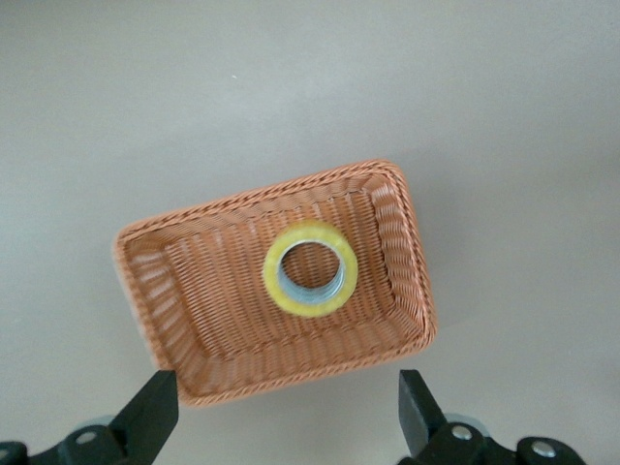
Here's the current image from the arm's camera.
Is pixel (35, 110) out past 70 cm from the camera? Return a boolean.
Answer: false
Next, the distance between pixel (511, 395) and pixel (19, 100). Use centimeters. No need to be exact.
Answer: approx. 76 cm
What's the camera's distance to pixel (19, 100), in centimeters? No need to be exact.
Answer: approx. 44 cm
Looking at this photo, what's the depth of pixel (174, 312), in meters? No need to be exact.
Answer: approx. 0.48 m
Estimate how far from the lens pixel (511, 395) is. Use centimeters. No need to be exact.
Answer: approx. 54 cm
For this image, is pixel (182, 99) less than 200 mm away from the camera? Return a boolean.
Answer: false
